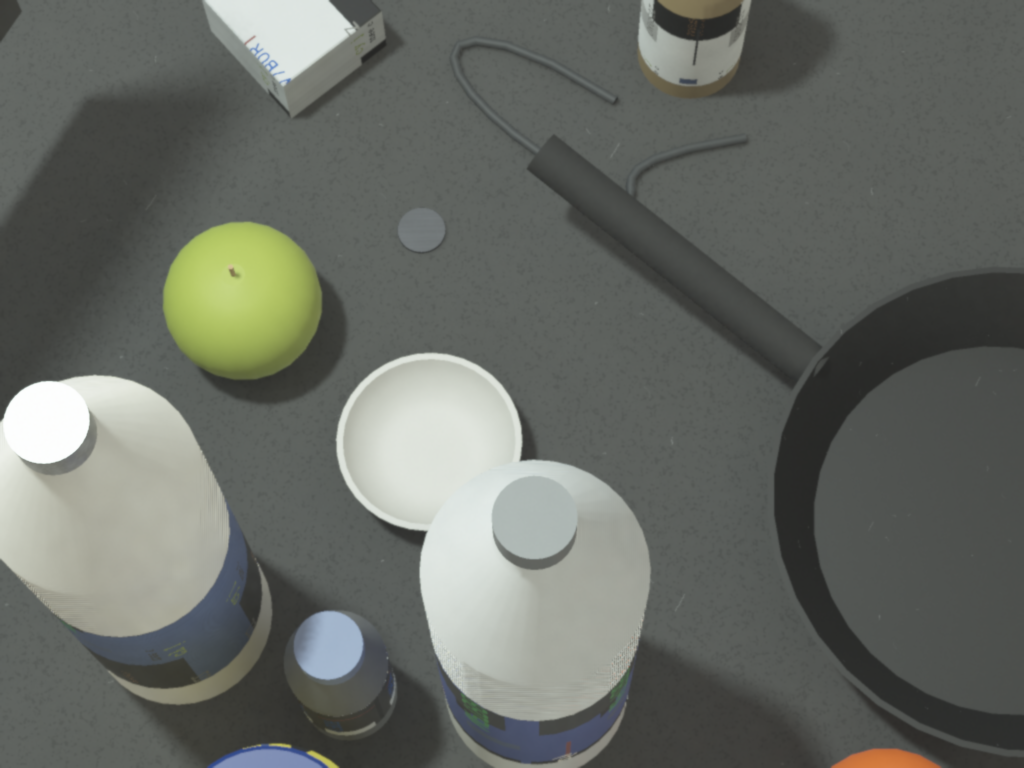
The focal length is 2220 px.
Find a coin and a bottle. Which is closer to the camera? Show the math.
Coin: pixel (421, 230), depth ≈ 113.9 cm
Bottle: pixel (341, 674), depth ≈ 95.6 cm
Depths: 95.6 < 113.9
Closer to the camera: bottle
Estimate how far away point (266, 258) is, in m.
1.06
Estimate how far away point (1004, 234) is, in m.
1.14
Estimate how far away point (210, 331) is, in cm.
105.9
